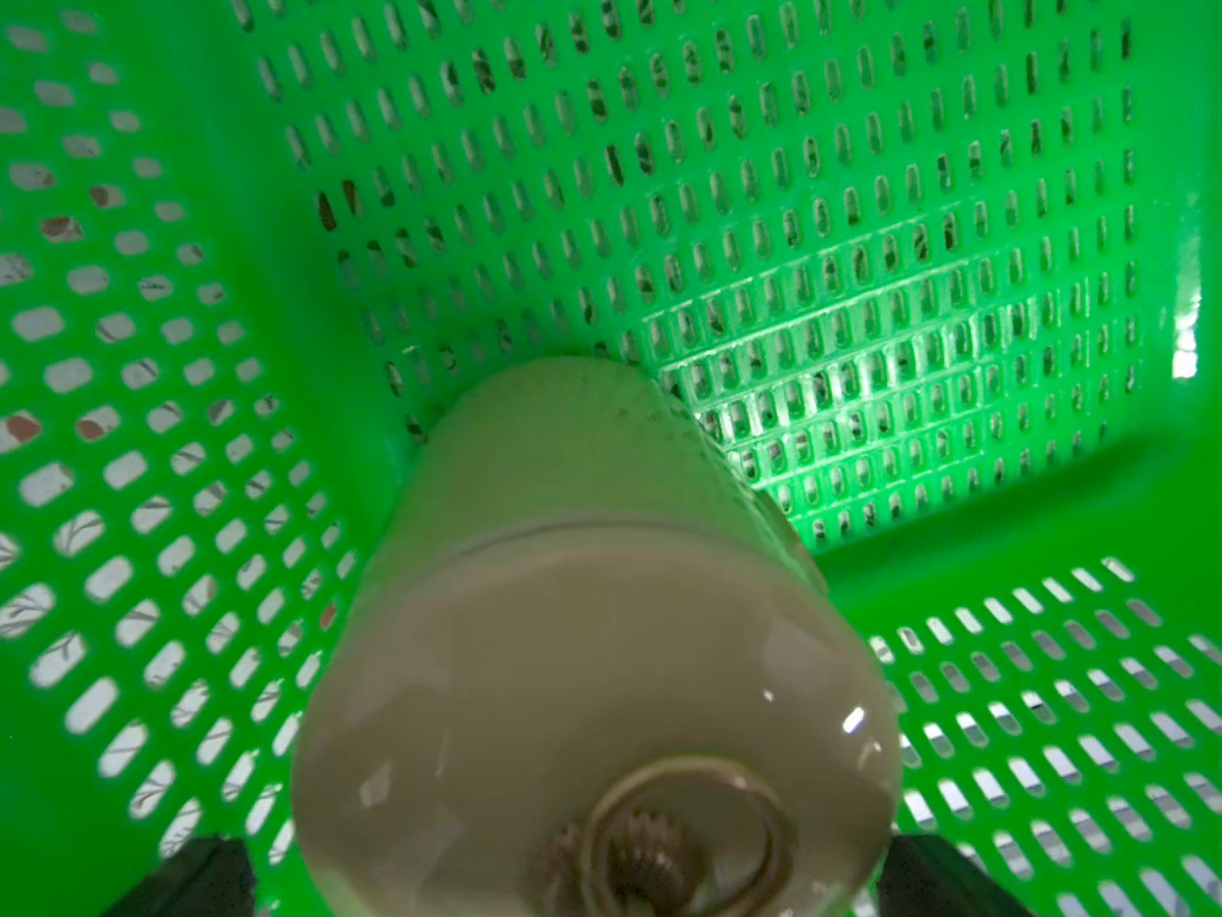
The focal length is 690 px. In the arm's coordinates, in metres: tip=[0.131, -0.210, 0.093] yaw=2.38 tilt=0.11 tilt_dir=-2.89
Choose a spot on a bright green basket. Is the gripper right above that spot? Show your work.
Bright green basket: pixel (1078, 206)
Spot straight below the gripper: (586, 871)
Gap right in the image ≈ 0.113 m
Gap up in the image ≈ 0.080 m
Image right, in the arm's axes = (cos(yaw), sin(yaw)) = (cos(2.38), sin(2.38)) = (-0.724, 0.690)
Image up, in the arm's axes = (-sin(yaw), cos(yaw)) = (-0.690, -0.724)
Move = gap right × image right + gap up × image up = 0.113 × (-0.724, 0.690) + 0.080 × (-0.690, -0.724) = (-0.137, 0.020) m
Target = tip + move = (0.131, -0.210) + (-0.137, 0.020) = (-0.006, -0.190) m
Distance to move = √((-0.137)² + 0.020²) = 0.138 m
Lined up (within 0.02 m)? 0.138 ≥ 0.02, so no
